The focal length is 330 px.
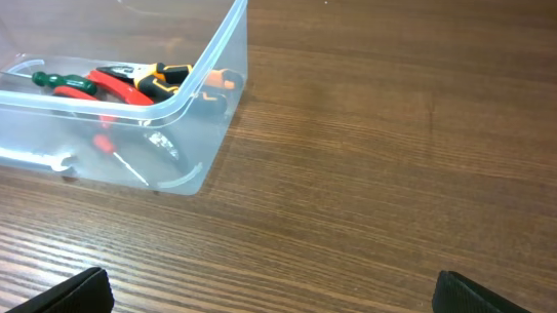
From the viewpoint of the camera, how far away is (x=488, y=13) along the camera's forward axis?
44.0 centimetres

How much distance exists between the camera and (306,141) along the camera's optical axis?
0.973 feet

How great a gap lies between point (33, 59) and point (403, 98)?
0.429m

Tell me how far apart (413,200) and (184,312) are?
0.180 metres

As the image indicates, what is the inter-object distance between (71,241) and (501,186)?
327 mm

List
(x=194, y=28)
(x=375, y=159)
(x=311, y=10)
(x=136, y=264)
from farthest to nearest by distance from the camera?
(x=311, y=10) → (x=194, y=28) → (x=375, y=159) → (x=136, y=264)

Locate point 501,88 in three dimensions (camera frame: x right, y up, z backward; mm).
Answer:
(224, 68, -338)

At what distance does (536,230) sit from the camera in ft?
0.767

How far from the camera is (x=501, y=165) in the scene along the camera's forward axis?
273 mm

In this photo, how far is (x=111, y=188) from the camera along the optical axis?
26.6 centimetres

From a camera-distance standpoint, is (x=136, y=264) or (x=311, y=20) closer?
(x=136, y=264)

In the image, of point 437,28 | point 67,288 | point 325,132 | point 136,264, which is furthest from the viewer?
point 437,28

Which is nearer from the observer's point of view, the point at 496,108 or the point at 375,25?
the point at 496,108

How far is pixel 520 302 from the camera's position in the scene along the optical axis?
202 millimetres

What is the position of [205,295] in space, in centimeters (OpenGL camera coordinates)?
(-4.7, -8.8, -20.9)

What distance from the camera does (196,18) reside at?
322 mm

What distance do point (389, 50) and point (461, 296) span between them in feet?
1.161

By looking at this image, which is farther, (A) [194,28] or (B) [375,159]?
(A) [194,28]

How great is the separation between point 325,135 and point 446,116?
0.386ft

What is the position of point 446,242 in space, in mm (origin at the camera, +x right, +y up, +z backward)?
(116, -60, -229)

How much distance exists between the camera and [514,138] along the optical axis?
292 mm

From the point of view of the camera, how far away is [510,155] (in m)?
0.280

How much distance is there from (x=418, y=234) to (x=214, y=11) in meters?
0.259
